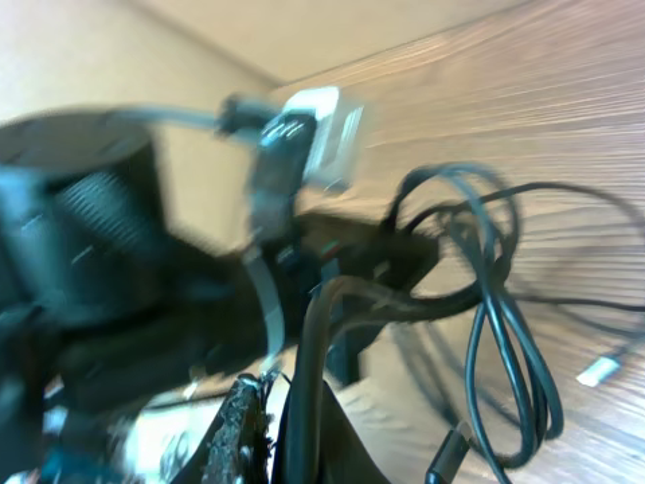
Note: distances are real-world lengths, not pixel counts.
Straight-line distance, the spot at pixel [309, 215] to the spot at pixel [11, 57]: 31.3 inches.
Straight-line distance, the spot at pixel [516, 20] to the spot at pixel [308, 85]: 17.8 inches.
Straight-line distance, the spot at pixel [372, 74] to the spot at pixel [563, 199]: 16.1 inches.
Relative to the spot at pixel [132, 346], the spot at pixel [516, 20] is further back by 15.1 inches.
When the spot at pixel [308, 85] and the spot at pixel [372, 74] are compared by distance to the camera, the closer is the spot at pixel [372, 74].
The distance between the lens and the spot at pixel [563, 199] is 18.2 inches.
